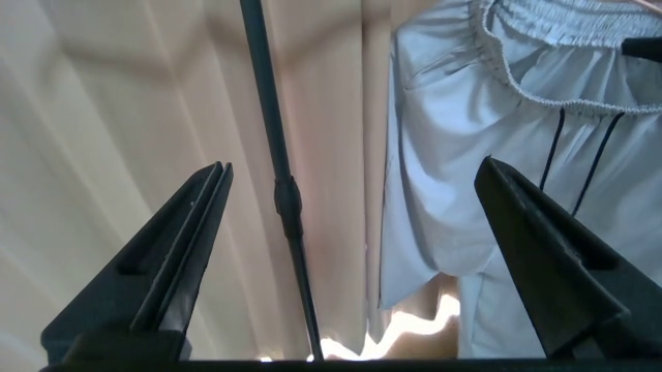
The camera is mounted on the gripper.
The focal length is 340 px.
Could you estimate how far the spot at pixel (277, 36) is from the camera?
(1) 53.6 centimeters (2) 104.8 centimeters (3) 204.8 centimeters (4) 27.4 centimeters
(1)
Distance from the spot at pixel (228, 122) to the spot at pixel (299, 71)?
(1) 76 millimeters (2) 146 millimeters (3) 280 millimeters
(2)
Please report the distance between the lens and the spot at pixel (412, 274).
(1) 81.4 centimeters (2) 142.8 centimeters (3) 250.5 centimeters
(1)
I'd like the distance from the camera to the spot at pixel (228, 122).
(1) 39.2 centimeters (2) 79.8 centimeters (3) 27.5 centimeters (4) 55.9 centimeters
(4)
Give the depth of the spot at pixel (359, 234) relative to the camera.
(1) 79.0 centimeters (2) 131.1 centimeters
(1)
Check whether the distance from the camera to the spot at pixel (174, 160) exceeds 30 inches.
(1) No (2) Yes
(1)
